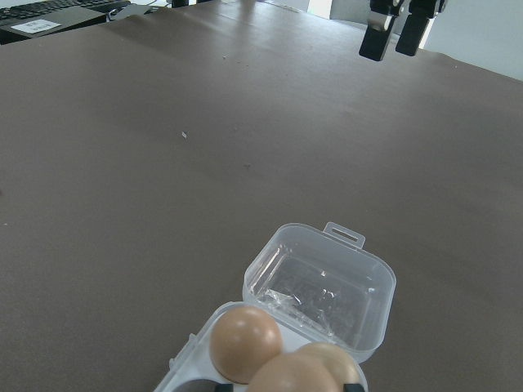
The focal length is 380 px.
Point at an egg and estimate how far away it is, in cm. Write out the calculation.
Position in the image: (246, 335)
Edges: (215, 366), (271, 316)
Size in pixels = sqrt((271 - 215)^2 + (366 - 316)^2) = 75 px
Actual size: about 4.1 cm
Distance from the camera = focal length * actual size / size in pixels = 380 * 4.1 / 75 = 20.8 cm
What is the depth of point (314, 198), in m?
0.405
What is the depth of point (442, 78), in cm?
81.7
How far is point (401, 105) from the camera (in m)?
0.654
